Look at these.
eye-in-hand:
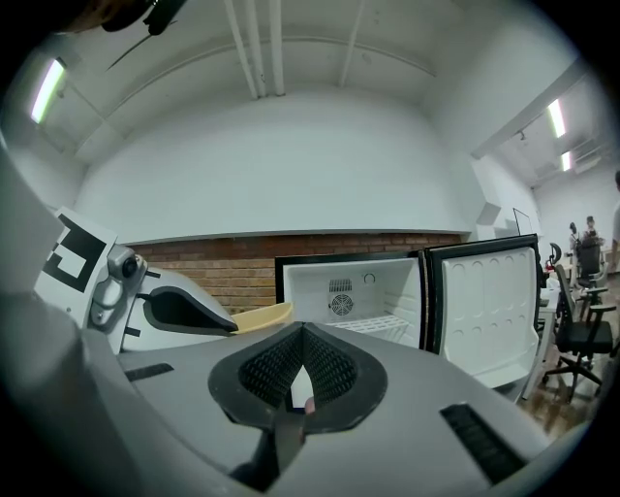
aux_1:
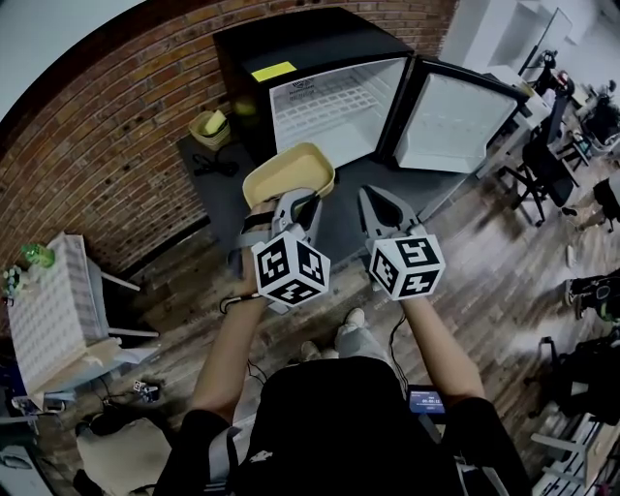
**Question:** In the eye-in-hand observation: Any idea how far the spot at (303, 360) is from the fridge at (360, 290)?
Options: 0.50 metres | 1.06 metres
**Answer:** 0.50 metres

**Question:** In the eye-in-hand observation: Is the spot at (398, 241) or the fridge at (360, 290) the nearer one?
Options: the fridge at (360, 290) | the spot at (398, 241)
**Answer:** the fridge at (360, 290)

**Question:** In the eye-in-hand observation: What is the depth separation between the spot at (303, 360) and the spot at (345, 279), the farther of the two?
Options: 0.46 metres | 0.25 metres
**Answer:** 0.46 metres

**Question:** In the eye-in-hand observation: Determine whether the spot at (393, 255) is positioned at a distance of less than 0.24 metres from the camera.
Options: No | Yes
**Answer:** No

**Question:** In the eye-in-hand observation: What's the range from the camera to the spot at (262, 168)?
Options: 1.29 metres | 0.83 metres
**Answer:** 0.83 metres

